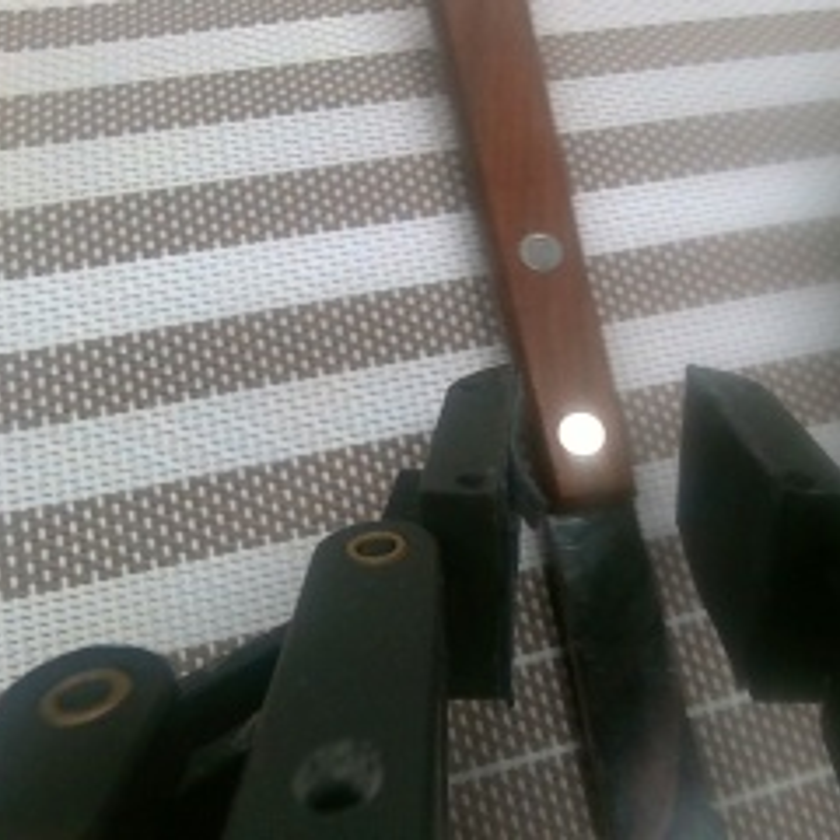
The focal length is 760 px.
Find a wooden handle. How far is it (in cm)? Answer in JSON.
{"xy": [547, 313], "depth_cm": 9.9}
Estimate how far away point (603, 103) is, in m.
0.13
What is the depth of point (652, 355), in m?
0.12
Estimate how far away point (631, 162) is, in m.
0.13
